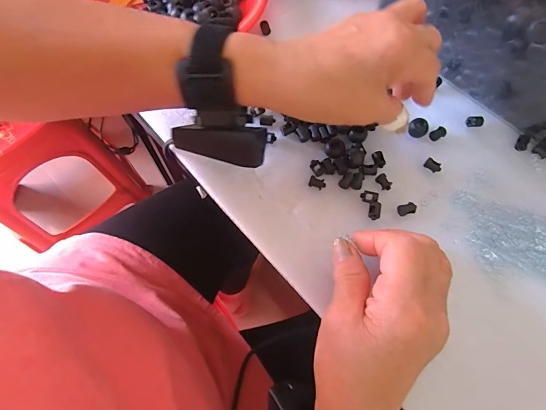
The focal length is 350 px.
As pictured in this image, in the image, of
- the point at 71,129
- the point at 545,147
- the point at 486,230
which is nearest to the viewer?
the point at 486,230

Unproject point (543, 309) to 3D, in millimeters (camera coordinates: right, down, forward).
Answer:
(203, 78, 263)

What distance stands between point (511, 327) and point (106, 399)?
0.286 m

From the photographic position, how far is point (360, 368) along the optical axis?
0.194 meters

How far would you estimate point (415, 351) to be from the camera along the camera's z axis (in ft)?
0.638

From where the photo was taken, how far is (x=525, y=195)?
299mm

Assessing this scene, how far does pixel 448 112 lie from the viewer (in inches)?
13.06

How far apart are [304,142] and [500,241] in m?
0.181

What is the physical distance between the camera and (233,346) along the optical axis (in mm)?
431

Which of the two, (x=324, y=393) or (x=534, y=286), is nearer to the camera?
(x=324, y=393)

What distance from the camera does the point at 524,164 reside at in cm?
31.3

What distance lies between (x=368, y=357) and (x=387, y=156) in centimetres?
18.2

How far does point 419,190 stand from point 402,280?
0.128 meters

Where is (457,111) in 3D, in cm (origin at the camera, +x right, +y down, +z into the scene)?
(17.7, -9.0, 33.5)

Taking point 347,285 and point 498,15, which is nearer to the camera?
point 347,285

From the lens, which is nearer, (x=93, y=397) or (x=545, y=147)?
(x=93, y=397)

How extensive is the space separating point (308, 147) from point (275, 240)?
0.092m

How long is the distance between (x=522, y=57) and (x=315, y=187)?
19.0 centimetres

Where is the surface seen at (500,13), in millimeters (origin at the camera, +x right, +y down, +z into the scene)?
(171, -144, 263)

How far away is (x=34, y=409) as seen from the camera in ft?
0.596

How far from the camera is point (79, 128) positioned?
80.2 cm

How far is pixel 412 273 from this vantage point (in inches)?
7.85

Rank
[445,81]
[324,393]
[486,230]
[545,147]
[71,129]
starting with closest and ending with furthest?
1. [324,393]
2. [486,230]
3. [545,147]
4. [445,81]
5. [71,129]
